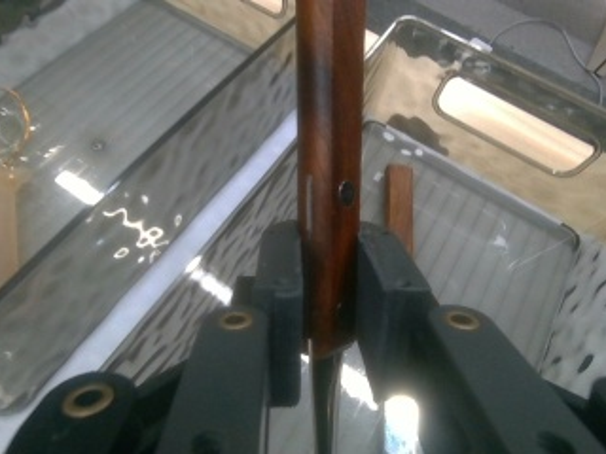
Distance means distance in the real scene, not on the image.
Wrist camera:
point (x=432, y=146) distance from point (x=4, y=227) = 0.248 meters
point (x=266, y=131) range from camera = 0.243 meters
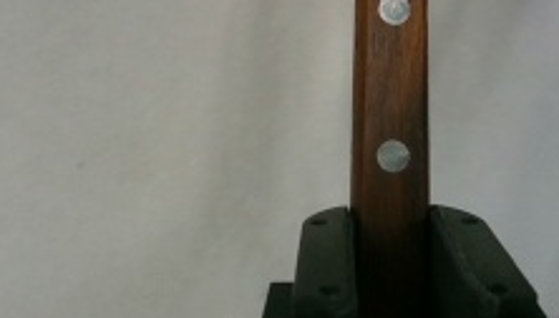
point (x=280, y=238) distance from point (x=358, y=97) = 0.065 meters
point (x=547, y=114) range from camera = 0.152 meters
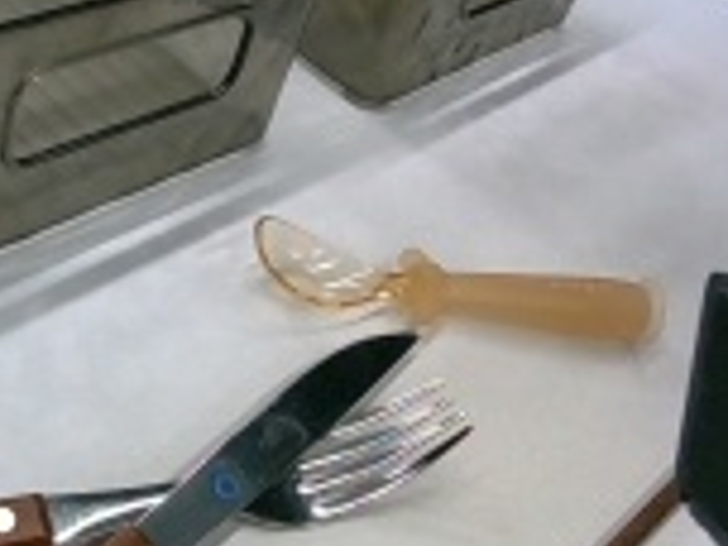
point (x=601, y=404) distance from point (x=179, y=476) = 0.132 meters
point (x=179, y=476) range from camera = 0.240 meters
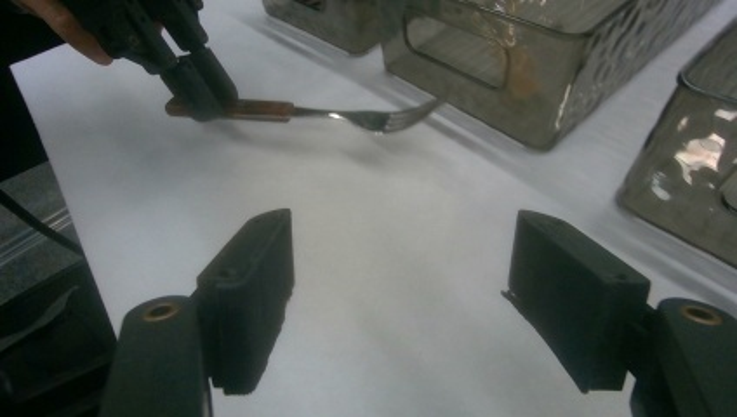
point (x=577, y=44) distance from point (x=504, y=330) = 0.137 meters
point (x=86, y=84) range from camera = 0.358 meters
